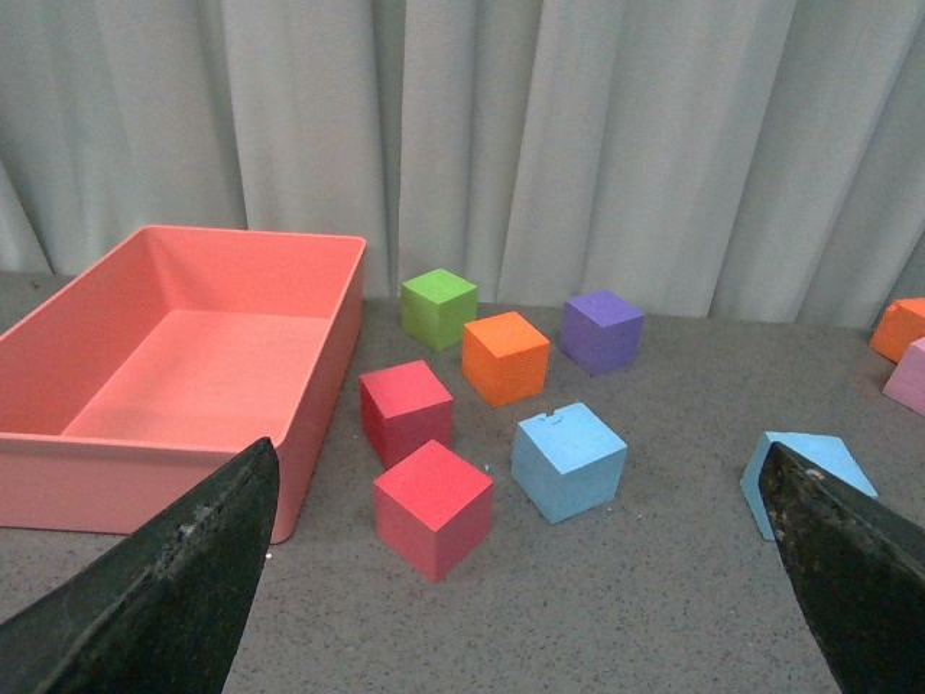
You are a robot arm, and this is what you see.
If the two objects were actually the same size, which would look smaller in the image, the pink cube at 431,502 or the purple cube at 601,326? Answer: The purple cube
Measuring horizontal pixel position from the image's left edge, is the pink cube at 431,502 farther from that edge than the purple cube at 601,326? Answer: No
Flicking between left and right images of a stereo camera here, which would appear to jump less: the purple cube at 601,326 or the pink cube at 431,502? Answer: The purple cube
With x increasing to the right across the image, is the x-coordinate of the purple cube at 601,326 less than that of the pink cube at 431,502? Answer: No
